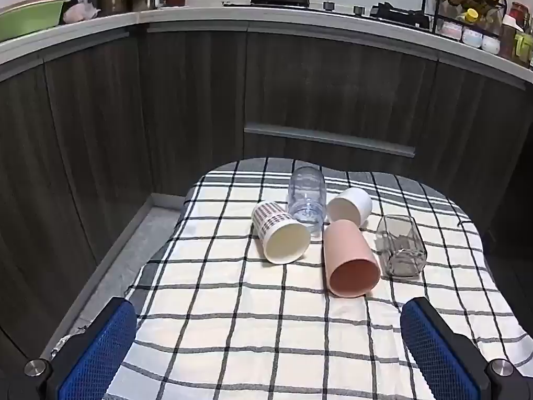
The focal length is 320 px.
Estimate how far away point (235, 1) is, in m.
1.294
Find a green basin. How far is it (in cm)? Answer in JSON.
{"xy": [26, 19], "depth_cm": 66.4}
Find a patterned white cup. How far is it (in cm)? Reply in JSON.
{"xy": [280, 233], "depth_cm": 46.6}
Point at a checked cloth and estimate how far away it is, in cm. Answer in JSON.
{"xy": [251, 377], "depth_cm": 33.2}
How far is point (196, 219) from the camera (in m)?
0.564
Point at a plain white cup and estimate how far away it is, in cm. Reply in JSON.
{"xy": [351, 204], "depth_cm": 52.4}
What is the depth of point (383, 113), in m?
0.963
